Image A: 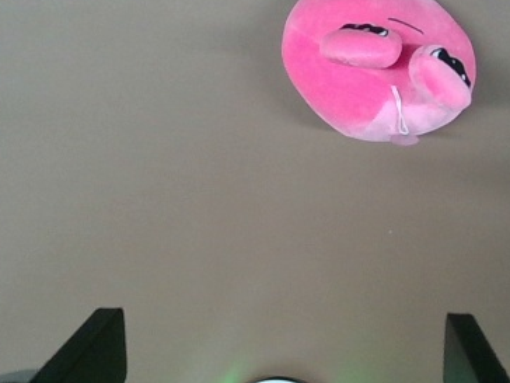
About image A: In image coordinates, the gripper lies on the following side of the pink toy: left.
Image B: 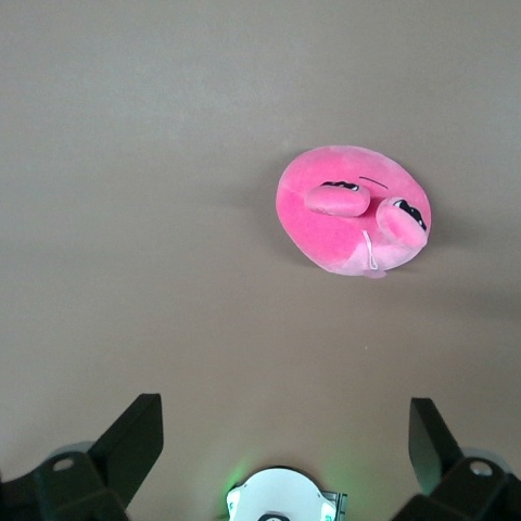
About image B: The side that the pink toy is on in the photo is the right.
